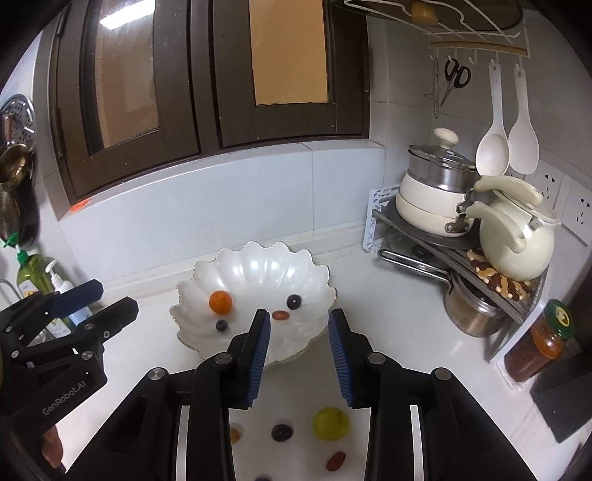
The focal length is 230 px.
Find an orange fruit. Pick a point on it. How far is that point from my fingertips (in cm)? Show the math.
Where the fingertips would meet: pixel (301, 317), depth ≈ 12.9 cm
Orange fruit: pixel (220, 302), depth ≈ 39.5 cm
Ahead = object depth - fingertip depth = 39.5 - 12.9 = 26.6 cm
Right of the fingertips ≈ -14.5 cm
Down from the fingertips ≈ 5.1 cm
Distance = sqrt(ahead^2 + right^2 + down^2) = sqrt(26.6^2 + (-14.5)^2 + 5.1^2) = 30.7 cm
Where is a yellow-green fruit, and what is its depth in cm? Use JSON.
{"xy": [330, 423], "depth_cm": 21.8}
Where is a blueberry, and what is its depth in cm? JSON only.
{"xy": [221, 326], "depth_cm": 37.1}
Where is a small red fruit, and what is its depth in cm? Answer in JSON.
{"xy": [281, 315], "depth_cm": 39.0}
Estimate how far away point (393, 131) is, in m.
0.449
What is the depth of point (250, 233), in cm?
48.6
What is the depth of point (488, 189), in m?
0.265
